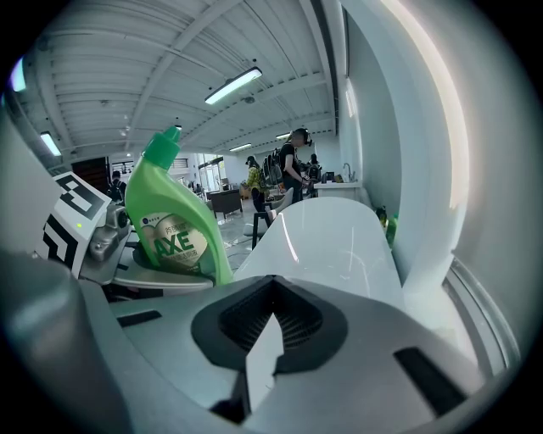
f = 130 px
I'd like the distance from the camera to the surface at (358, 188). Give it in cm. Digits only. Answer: 116
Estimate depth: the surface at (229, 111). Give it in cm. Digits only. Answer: 258
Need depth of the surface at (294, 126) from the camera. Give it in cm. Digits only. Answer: 373
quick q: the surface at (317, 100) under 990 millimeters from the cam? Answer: Nope.
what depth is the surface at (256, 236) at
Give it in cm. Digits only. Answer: 110
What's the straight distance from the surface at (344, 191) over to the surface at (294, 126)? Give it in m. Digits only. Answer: 3.68
